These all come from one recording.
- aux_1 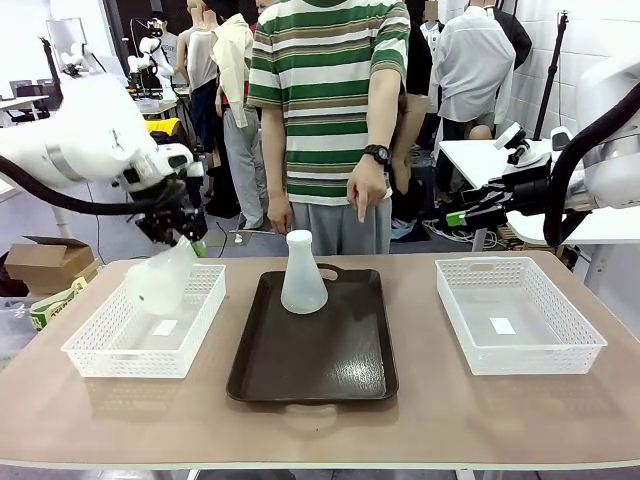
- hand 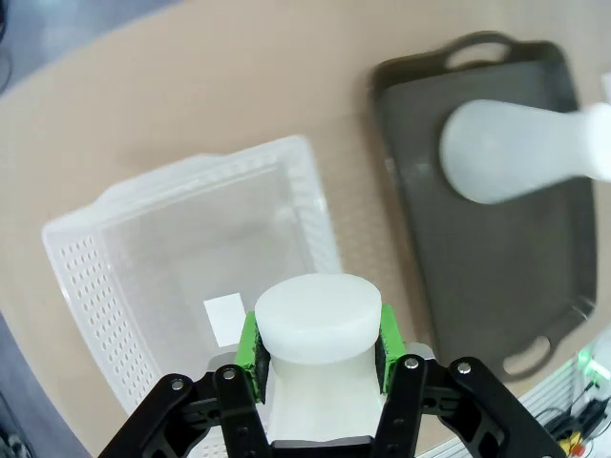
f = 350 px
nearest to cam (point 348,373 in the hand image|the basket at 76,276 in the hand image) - point 348,373 in the hand image
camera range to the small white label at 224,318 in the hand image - 320 millimeters
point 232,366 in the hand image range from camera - 111 millimeters
